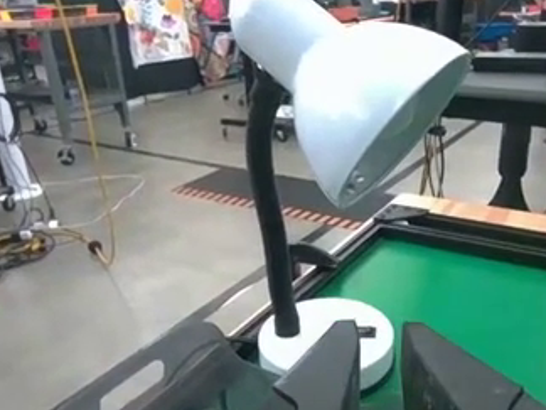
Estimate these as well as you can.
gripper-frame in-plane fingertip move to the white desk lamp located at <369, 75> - right: 0.011 m, up: 0.042 m
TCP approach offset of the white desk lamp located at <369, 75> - 0.234 m
